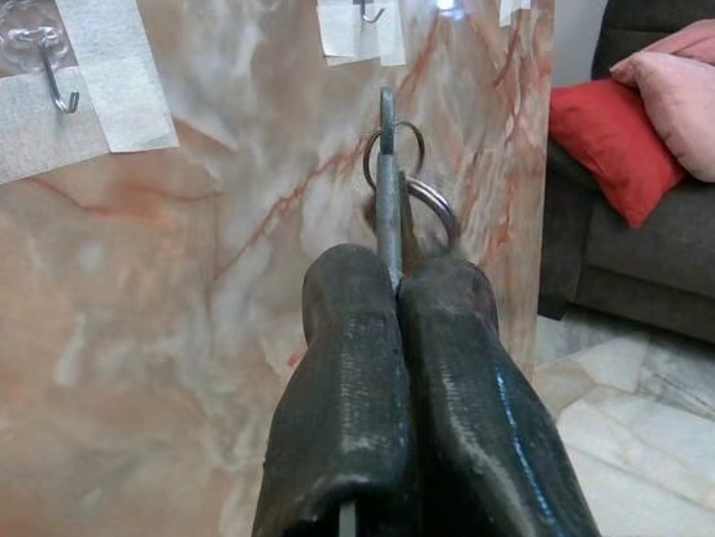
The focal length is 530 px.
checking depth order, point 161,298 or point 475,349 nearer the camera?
point 475,349
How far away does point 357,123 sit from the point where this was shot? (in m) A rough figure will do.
0.34
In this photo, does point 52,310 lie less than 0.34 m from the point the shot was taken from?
Yes
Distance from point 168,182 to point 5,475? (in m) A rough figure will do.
0.13
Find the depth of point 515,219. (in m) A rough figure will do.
0.68
